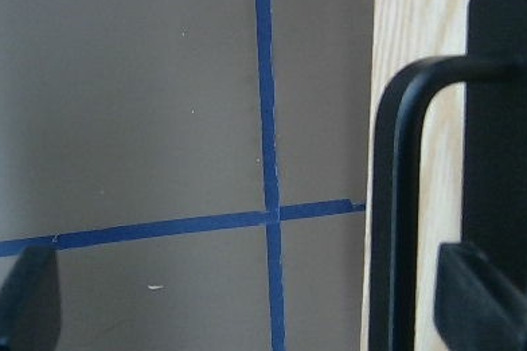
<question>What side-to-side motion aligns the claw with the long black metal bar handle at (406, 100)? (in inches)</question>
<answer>For the long black metal bar handle at (406, 100): 1.4 in to the right.</answer>
